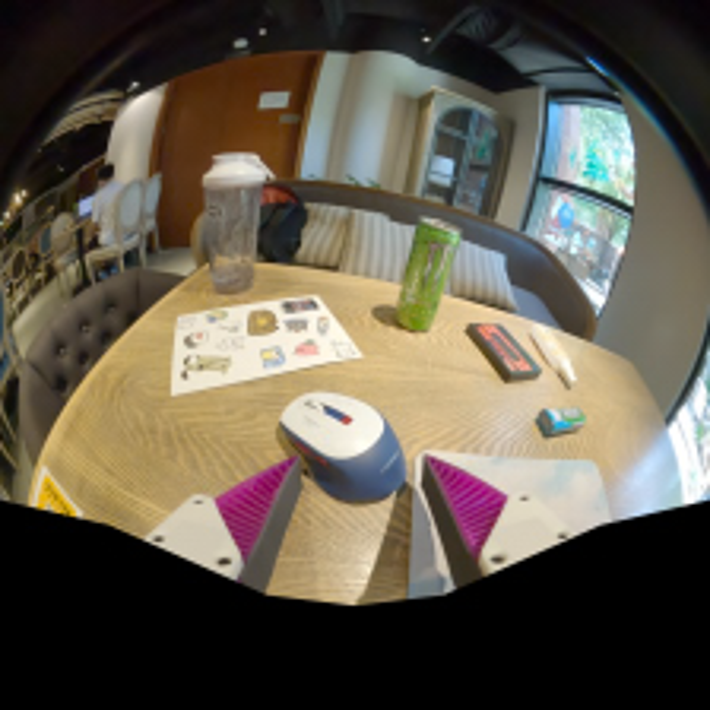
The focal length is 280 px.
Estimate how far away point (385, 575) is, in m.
0.142
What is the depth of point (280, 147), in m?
2.157
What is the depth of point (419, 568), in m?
0.145
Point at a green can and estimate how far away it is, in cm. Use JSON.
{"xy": [435, 245], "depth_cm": 30.8}
